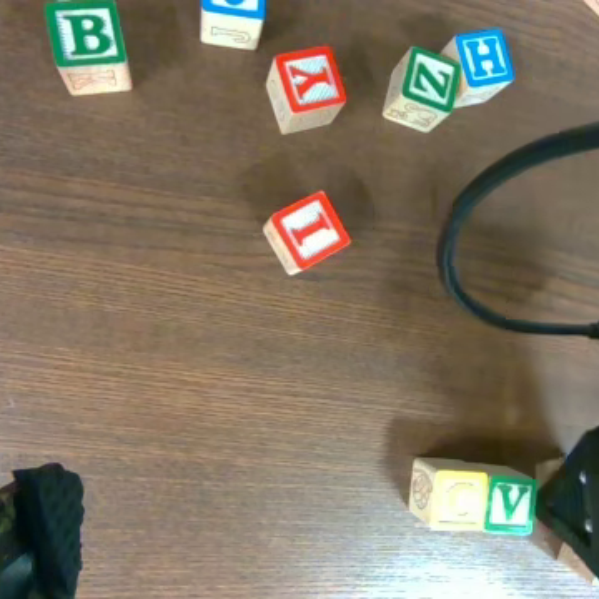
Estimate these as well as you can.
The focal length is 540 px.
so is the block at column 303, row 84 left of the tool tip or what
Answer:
yep
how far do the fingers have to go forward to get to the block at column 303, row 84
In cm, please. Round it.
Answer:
About 22 centimetres.
